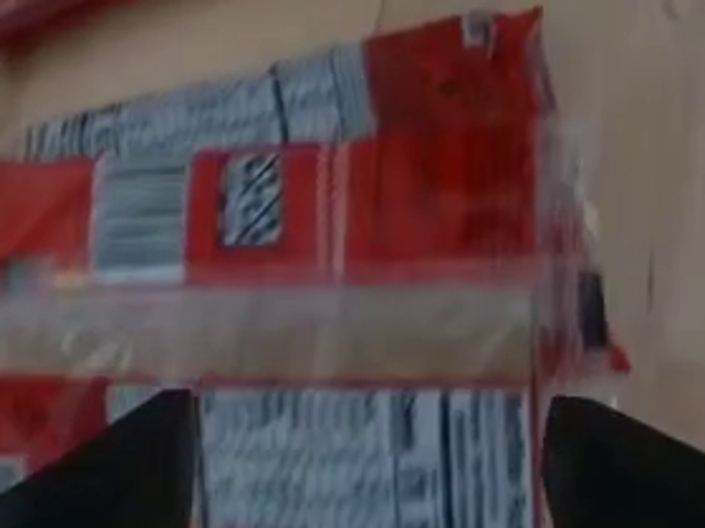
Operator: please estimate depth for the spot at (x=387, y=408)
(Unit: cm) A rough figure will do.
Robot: 19 centimeters
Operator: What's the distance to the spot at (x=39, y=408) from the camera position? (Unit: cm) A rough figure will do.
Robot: 21 centimeters
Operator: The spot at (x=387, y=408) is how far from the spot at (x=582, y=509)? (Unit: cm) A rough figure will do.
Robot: 10 centimeters
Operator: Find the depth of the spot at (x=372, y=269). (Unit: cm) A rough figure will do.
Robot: 20 centimeters
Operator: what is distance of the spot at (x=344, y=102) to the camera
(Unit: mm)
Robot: 226 millimeters
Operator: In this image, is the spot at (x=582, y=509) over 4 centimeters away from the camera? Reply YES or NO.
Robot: YES
